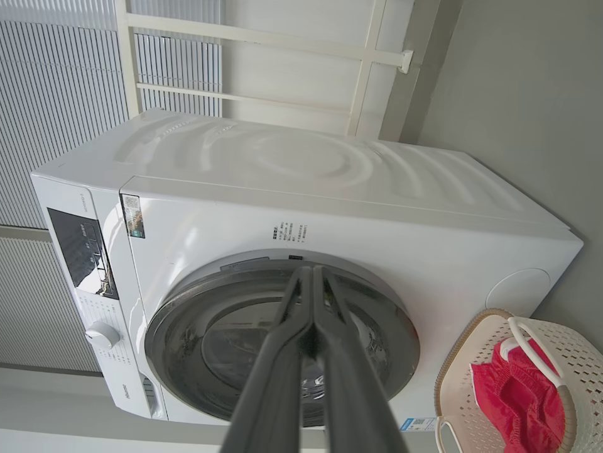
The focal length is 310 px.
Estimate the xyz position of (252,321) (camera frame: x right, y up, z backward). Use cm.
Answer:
(-8.5, -16.2, -51.2)

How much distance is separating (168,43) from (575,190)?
131.9 centimetres

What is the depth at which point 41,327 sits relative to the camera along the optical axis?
1.853 metres

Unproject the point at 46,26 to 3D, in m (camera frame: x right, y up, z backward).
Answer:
(-0.964, 0.758, -1.177)

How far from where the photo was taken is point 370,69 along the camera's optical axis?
46.21 inches

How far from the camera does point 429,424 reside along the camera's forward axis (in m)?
0.683

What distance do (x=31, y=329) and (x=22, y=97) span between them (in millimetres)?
1434

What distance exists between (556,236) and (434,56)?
2.622 ft

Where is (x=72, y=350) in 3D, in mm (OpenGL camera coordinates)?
(-1515, -817, -1943)

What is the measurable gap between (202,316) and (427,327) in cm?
37.3

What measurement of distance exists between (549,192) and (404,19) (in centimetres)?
93.6

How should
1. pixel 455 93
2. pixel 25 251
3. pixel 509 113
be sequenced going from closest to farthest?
pixel 509 113 → pixel 455 93 → pixel 25 251

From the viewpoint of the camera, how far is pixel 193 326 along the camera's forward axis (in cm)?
47.7

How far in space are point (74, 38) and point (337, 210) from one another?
54.74 inches

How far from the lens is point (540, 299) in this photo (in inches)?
19.43

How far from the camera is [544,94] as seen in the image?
0.600 metres

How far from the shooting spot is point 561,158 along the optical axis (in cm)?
53.6

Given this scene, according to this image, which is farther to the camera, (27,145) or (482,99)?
(27,145)

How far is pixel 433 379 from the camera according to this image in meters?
0.590

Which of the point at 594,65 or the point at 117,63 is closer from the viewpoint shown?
the point at 594,65

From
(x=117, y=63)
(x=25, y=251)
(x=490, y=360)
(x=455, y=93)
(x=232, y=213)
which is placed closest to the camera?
(x=232, y=213)

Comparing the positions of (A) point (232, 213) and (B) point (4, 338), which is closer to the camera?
(A) point (232, 213)

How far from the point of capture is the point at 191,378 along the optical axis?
0.545m
